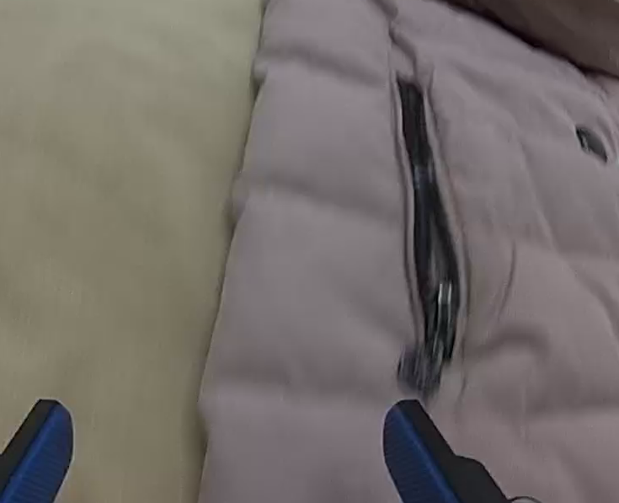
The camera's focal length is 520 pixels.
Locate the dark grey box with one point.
not in this picture

